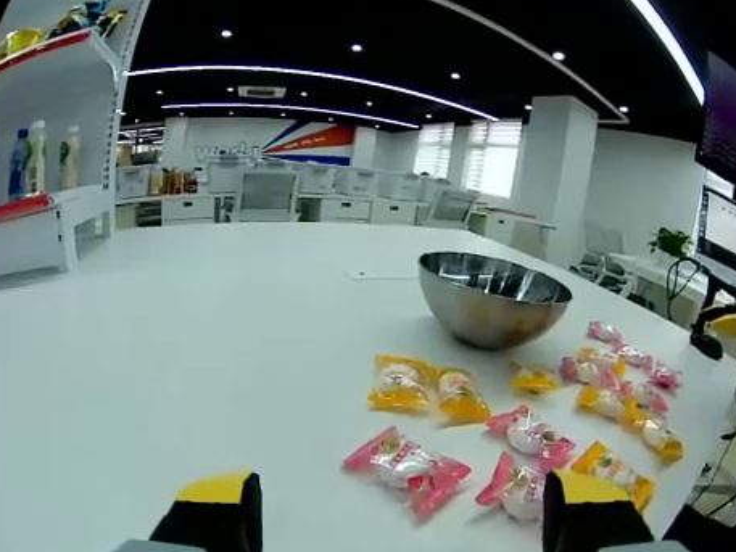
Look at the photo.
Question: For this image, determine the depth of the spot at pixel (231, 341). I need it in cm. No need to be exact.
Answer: 35 cm

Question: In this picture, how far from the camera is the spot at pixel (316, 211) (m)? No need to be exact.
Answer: 2.58 m

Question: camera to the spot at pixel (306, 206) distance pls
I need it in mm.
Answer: 2613 mm

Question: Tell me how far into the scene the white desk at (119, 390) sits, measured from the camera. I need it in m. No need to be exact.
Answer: 0.24 m

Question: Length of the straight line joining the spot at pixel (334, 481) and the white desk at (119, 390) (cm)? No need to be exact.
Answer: 22 cm

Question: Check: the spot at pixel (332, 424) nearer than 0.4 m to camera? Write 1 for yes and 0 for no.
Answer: 1

